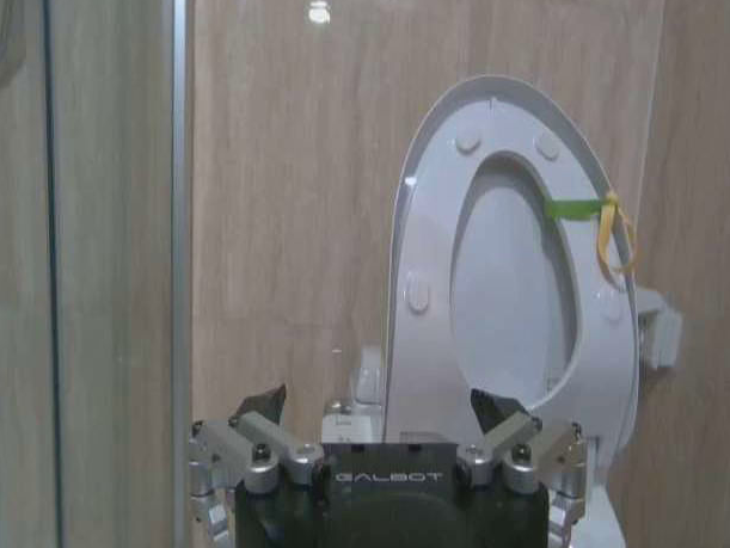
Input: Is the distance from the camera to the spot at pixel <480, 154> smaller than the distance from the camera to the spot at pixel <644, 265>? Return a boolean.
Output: true
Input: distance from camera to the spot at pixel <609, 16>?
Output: 933 millimeters
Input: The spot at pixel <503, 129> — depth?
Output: 663 millimeters
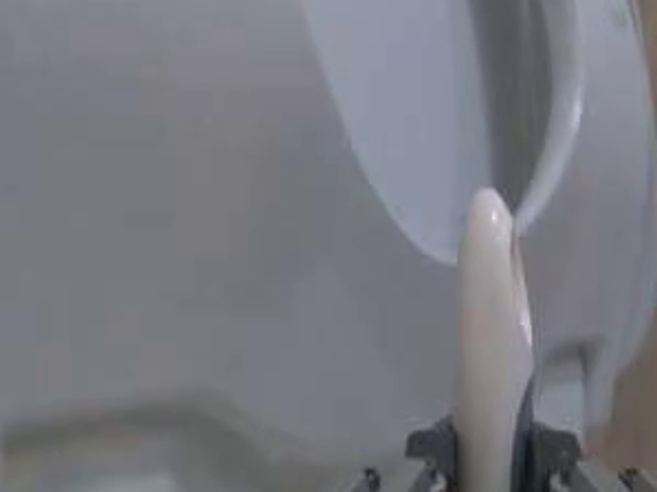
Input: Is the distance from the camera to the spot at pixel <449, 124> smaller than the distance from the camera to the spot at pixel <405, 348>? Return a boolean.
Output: false
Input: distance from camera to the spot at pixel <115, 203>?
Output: 219 millimeters
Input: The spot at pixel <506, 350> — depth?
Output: 178 millimeters
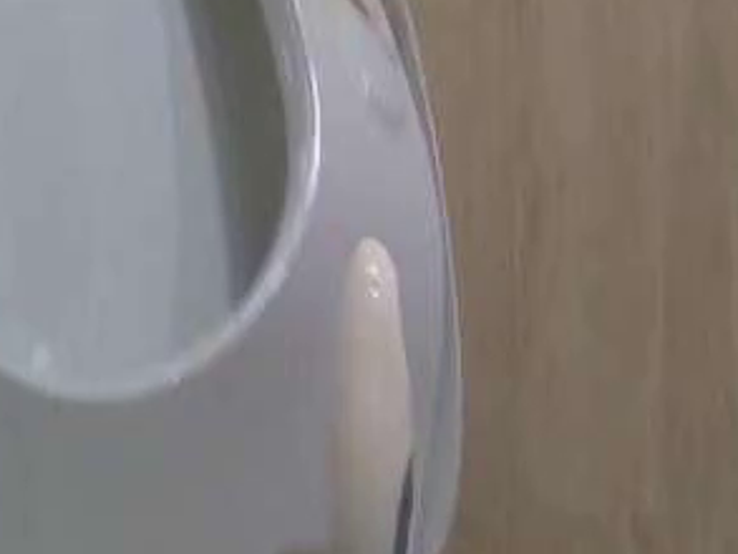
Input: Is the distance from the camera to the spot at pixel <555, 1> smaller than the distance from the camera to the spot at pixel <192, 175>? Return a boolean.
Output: false
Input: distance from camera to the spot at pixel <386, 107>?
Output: 384 millimeters
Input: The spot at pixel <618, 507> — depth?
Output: 637 millimeters
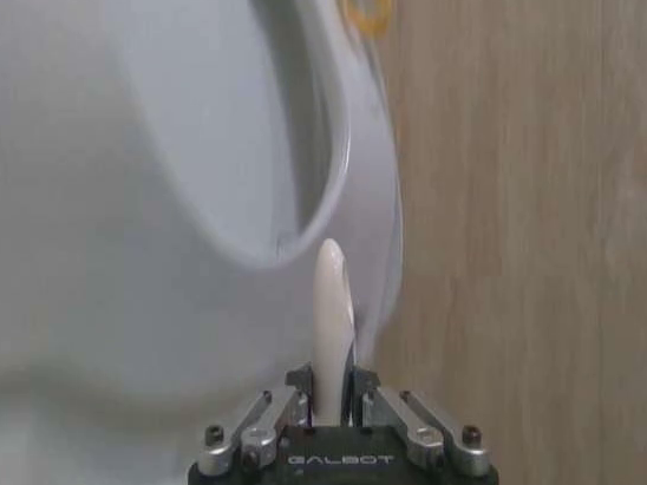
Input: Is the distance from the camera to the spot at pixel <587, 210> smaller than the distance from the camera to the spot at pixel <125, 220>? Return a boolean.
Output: false
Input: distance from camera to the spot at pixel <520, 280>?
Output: 603 millimeters
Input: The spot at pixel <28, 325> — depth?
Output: 152 millimeters
